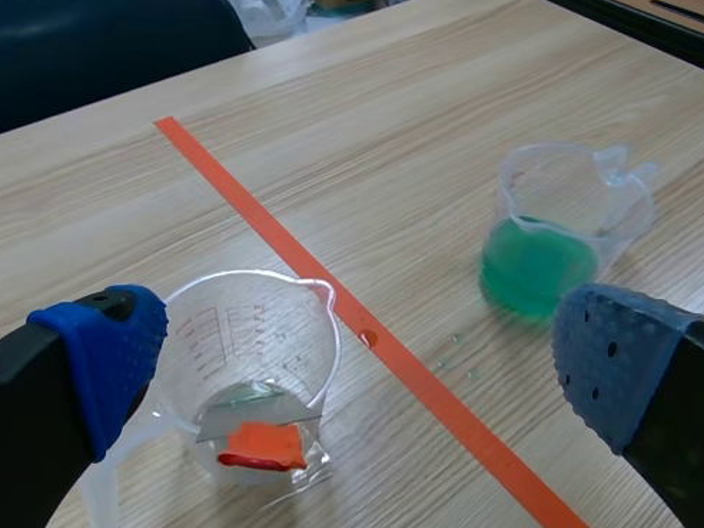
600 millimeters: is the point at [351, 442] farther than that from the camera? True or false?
false

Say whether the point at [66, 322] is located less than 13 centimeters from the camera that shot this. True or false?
true

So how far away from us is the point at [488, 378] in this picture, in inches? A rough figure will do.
Roughly 14 inches.

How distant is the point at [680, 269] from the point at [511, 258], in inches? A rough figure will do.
Best guess: 6 inches.

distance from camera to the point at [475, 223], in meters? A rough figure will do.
The camera is 0.46 meters from the point at [475, 223].

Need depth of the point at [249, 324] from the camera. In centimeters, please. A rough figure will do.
I'd estimate 31 centimeters.

